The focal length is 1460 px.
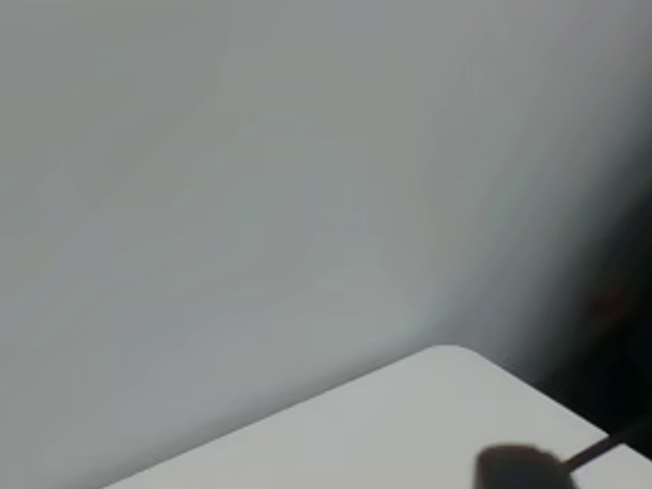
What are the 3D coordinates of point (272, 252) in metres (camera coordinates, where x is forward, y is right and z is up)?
(0.948, -0.035, -0.005)

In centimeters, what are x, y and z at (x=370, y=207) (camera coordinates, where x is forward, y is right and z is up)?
(99.3, 3.0, 2.5)

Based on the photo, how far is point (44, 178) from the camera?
0.78 metres

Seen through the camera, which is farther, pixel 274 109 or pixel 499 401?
pixel 499 401

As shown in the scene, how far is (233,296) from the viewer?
943 millimetres

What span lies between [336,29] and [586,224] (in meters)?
0.40

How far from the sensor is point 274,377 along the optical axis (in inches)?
40.25

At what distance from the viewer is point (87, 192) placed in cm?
80.9

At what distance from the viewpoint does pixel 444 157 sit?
102.3 centimetres

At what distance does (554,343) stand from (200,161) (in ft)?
1.70

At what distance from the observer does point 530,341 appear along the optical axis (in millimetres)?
1245

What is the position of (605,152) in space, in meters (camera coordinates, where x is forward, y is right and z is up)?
(1.168, 0.221, 0.073)

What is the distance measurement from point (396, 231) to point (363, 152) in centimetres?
9.3

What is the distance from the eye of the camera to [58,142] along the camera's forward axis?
775 millimetres

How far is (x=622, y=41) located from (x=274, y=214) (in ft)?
1.09

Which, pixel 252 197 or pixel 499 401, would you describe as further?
pixel 499 401

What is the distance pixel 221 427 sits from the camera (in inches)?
40.08

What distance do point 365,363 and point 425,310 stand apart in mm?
61

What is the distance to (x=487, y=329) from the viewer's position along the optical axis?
1187 mm

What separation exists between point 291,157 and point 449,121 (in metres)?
0.14
